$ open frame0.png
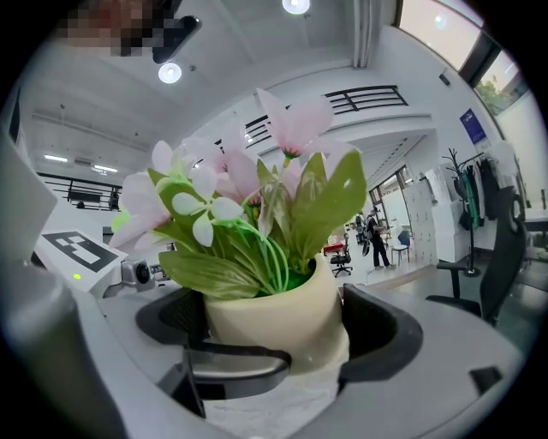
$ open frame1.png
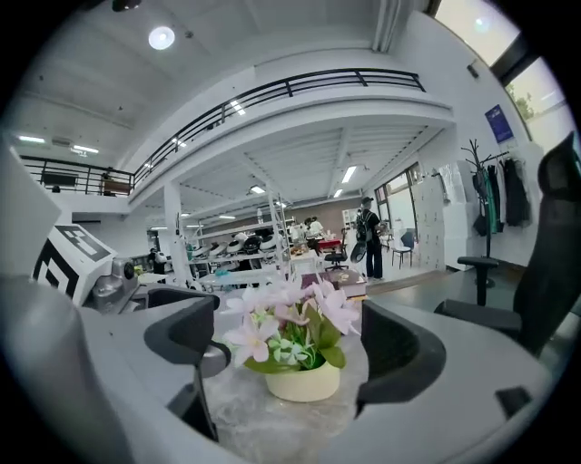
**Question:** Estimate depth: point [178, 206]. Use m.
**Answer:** 2.18

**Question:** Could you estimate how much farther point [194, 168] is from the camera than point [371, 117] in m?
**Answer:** 0.57

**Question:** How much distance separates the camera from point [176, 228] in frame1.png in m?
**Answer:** 2.08

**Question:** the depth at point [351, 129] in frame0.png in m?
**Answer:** 1.60

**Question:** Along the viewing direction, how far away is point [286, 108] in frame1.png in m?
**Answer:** 1.44

